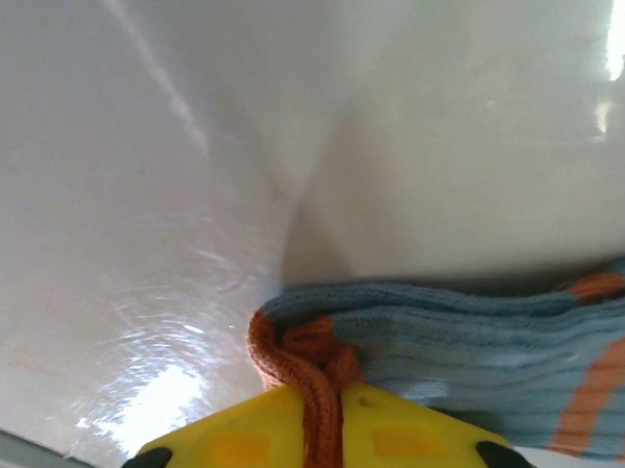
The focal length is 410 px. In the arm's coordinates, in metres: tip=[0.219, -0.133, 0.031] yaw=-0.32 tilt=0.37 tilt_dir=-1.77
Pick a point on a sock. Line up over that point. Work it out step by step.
Sock: at (547, 370)
Spot straight below the gripper: (320, 345)
Error right in the image ≈ 0.052 m
Error up in the image ≈ 0.002 m
Image right, in the arm's axes = (cos(yaw), sin(yaw)) = (cos(-0.32), sin(-0.32)) = (0.949, -0.315)
Image up, in the arm's axes = (-sin(yaw), cos(yaw)) = (0.315, 0.949)
Move = error right * image right + error up * image up = 0.052 * (0.949, -0.315) + 0.002 * (0.315, 0.949) = (0.050, -0.014) m
New position = tip + move = (0.219, -0.133) + (0.050, -0.014) = (0.269, -0.147) m
Distance to move = sqrt(0.050^2 + (-0.014)^2) = 0.052 m
Lined up to begin with (within 0.02 m)? 0.052 >= 0.02, so no
